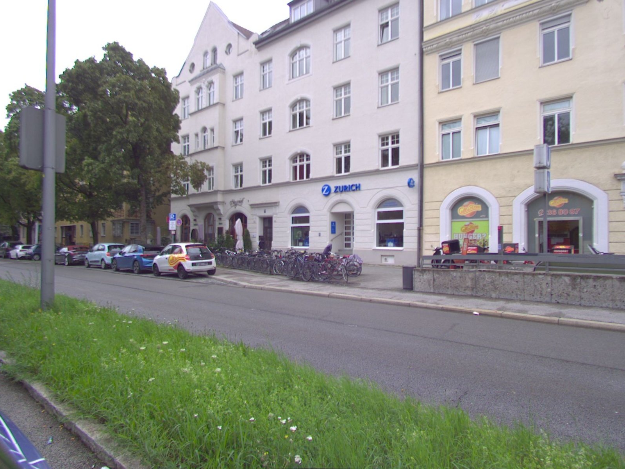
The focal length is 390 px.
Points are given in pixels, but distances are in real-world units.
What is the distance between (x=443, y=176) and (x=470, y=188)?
4.84ft

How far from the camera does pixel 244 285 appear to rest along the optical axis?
14.3 meters

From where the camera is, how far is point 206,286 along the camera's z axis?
1459 cm

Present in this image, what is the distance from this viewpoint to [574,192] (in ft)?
53.3

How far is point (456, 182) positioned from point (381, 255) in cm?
557

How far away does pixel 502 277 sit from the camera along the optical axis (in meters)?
9.93

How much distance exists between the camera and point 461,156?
19.0 metres

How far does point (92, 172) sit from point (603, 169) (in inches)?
1051

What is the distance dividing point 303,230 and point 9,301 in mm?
22585

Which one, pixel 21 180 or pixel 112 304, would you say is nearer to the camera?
pixel 112 304

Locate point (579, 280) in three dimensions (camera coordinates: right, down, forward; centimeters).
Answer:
(611, 102, 889)

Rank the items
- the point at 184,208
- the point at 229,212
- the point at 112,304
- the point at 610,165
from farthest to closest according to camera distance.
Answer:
the point at 184,208, the point at 229,212, the point at 610,165, the point at 112,304

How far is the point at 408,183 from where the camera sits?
20.4 m

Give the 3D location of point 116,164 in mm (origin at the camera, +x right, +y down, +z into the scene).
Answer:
(-13572, -4715, 27132)

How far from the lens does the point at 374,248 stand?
73.3 ft

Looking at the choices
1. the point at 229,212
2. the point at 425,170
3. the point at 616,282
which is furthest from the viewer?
the point at 229,212

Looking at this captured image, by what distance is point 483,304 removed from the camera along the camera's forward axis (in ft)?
31.3

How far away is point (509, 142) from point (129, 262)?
19814 millimetres

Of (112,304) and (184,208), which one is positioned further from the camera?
(184,208)

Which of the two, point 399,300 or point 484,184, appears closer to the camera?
point 399,300

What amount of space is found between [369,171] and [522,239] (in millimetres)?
8856

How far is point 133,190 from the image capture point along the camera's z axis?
85.0 feet

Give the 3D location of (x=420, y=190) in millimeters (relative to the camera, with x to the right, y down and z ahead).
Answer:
(5640, -2235, 20292)
